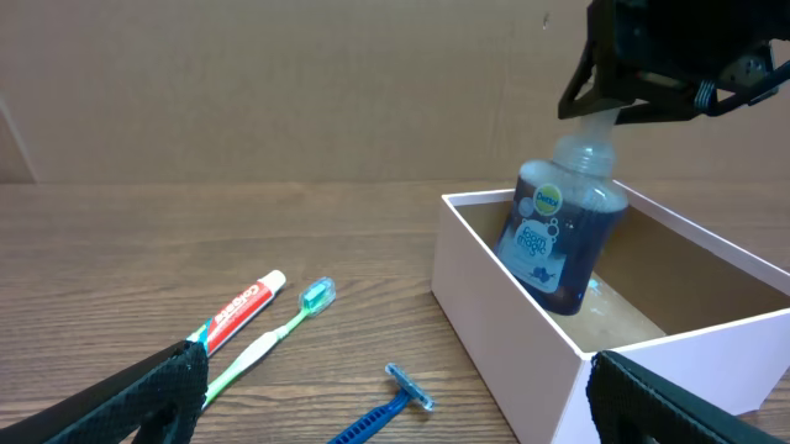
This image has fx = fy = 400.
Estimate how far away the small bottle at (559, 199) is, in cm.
27.0
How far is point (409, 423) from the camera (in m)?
0.27
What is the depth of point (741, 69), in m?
0.20
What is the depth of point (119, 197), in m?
0.54
